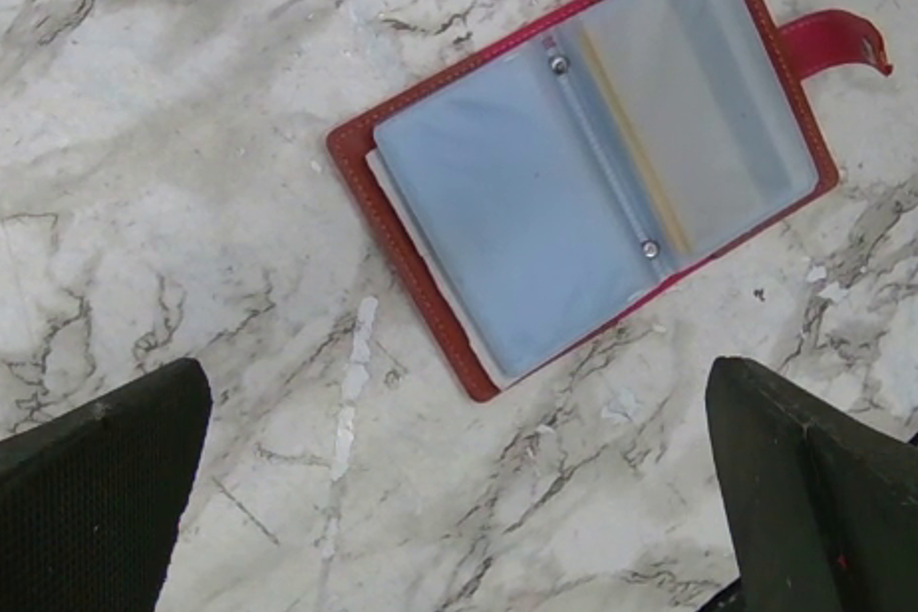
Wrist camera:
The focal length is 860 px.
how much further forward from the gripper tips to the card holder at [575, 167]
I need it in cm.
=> Around 12.8 centimeters.
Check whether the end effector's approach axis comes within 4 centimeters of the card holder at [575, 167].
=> No.
